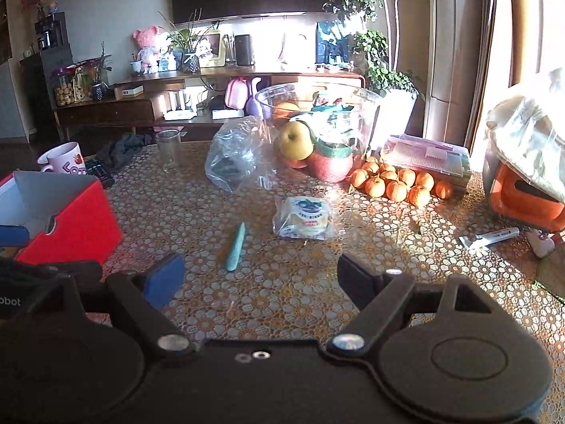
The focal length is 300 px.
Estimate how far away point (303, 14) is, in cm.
165.0
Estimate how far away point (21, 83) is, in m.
2.172
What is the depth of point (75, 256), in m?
0.320
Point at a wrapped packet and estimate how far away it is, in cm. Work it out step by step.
Position in the image: (305, 218)
Endpoints: (274, 215), (333, 219)
Span in pixels = √((333 - 274)² + (219 - 215)²) = 59 px
Actual span ≈ 8.0 cm
Depth = focal length × actual span / span in pixels = 300 × 8.0 / 59 = 40.7 cm
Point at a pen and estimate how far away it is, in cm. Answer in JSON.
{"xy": [236, 246], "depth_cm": 38.8}
